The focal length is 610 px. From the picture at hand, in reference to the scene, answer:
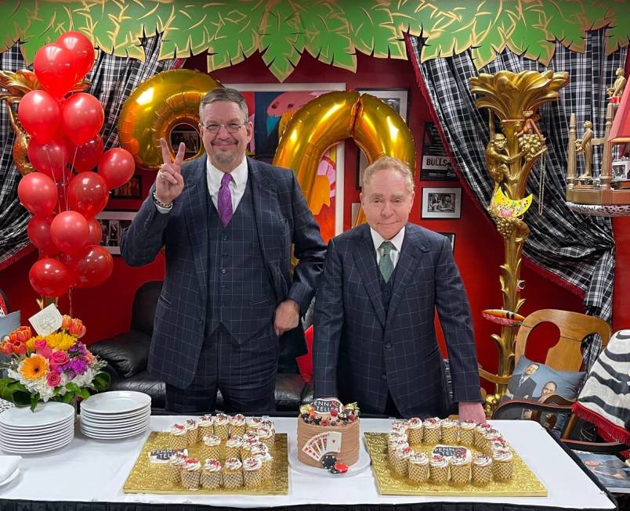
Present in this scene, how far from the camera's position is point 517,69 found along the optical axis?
12.3 feet

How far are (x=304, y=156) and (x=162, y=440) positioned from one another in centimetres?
228

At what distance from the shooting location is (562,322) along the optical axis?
10.7 feet

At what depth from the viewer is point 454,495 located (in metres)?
1.54

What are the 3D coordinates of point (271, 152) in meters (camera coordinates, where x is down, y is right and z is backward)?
(-0.69, -0.29, -4.13)

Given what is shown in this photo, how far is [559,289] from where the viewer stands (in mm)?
4125

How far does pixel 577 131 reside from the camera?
3734 millimetres

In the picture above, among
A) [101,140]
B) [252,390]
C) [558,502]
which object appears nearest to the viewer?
[558,502]

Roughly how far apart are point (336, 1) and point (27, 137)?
2072 millimetres

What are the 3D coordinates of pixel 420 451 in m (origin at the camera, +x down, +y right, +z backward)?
(0.56, 0.30, -1.76)

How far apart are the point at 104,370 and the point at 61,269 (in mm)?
639

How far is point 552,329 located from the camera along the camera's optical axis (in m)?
4.19

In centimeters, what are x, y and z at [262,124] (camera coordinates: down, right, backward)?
(-88, -35, -410)

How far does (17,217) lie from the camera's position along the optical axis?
13.2 ft

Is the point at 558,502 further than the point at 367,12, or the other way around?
the point at 367,12

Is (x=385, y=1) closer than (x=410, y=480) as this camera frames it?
No

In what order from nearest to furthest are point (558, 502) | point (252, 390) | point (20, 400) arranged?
point (558, 502) < point (20, 400) < point (252, 390)

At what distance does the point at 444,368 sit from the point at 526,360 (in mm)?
1339

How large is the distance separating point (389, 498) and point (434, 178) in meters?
2.93

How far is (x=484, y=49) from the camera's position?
374 cm

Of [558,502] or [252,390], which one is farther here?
[252,390]

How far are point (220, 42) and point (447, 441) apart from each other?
2.91m

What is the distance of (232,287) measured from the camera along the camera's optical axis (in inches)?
82.9
